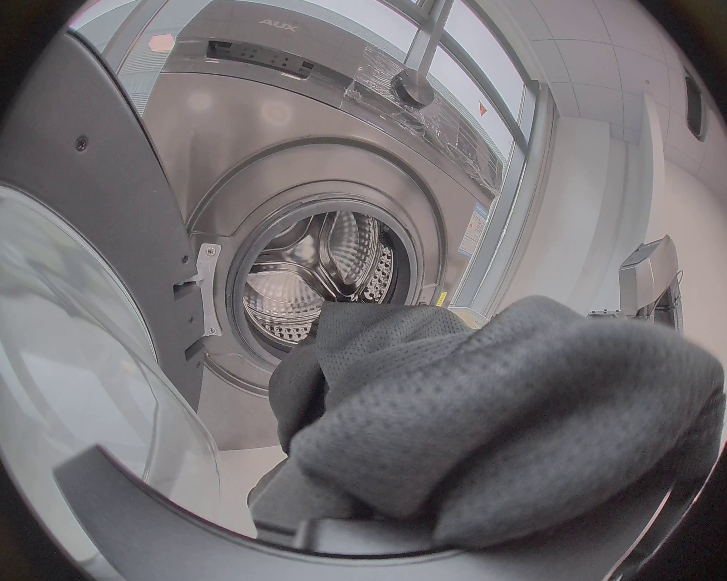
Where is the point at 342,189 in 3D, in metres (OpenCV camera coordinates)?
(-0.027, -0.128, 0.231)

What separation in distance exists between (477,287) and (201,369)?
2.19 metres

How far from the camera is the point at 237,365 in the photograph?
27.2cm

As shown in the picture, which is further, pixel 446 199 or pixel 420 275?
pixel 420 275

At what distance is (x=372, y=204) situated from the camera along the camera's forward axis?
0.25 meters

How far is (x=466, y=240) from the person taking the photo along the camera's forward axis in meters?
0.38

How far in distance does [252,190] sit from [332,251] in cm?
39.5

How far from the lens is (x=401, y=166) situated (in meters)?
0.24

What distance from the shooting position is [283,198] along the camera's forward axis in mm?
205

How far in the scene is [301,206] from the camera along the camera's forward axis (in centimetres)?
21.4

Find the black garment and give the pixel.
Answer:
(485, 424)

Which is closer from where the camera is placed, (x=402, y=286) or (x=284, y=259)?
(x=402, y=286)

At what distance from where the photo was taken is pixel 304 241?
0.51 metres

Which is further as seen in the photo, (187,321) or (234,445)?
(234,445)

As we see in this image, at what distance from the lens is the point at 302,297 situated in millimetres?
602

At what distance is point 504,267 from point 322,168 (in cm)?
209.4

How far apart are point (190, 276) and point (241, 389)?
0.24 meters

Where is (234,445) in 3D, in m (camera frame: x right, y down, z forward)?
(-0.316, 0.381, 0.346)

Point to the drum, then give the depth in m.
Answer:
(325, 272), 0.589 m
